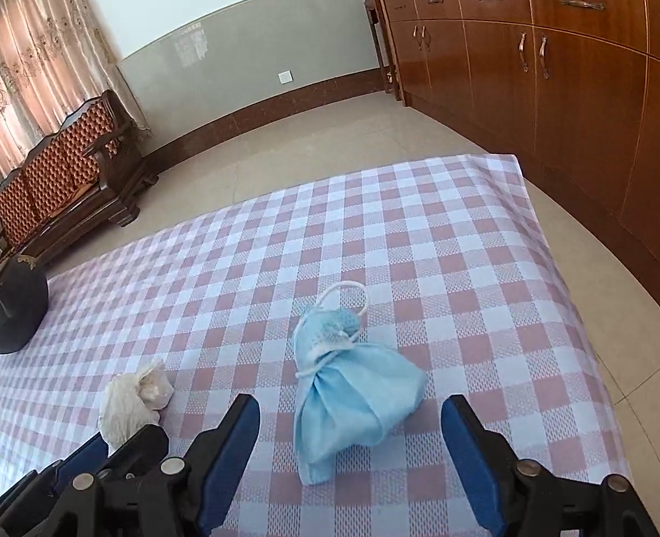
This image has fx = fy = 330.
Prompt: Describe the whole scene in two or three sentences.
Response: A table covered with a pink and white checked cloth stands in a tiled room, with a bundled light blue face mask and a crumpled white item lying on it. Black and blue gripper parts reach in from the bottom edge. Behind the table are a dark wooden bench with a brown patterned back, a patterned curtain and a row of brown wooden cabinets.

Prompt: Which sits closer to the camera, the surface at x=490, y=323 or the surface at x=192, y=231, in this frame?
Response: Comparing the surface at x=490, y=323 and the surface at x=192, y=231, the smaller distance from the camera belongs to the surface at x=490, y=323.

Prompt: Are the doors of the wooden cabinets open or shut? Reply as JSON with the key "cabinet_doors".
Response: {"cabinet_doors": "shut"}

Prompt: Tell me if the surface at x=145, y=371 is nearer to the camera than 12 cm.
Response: no

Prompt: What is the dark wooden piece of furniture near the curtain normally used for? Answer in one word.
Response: Sitting

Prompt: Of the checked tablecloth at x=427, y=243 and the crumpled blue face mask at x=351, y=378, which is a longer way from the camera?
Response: Between the checked tablecloth at x=427, y=243 and the crumpled blue face mask at x=351, y=378, the one lying at greater depth is the checked tablecloth.

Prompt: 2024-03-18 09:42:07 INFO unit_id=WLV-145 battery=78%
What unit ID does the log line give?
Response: The unit ID in the log line is WLV-145.

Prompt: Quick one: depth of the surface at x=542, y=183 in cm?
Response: The surface at x=542, y=183 appears at a camera distance of 90.8 cm.

